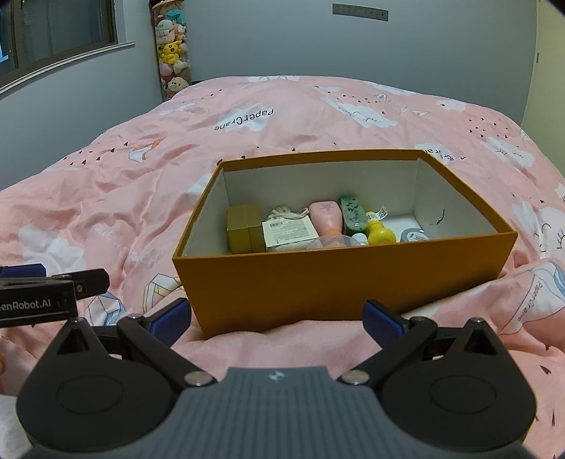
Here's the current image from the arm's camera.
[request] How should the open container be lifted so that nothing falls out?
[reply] Keep it level, supporting both ends
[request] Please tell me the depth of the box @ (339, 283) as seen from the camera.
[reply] 18.7cm.
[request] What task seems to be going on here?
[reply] The gripper seems to be putting small items into an open box or taking them out of it.
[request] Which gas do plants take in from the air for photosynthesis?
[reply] Carbon dioxide
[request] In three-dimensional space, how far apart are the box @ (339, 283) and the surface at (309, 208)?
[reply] 20.5cm.
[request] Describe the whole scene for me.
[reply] An open brown box with a pale inside sits on a pink patterned bedspread, holding a handful of small items gathered near its middle. A dark gripper with two rounded black pads is in the foreground, and another black device pokes in from the left. Behind the bed are plain grey walls, a window and a tall column of soft toys in the corner.
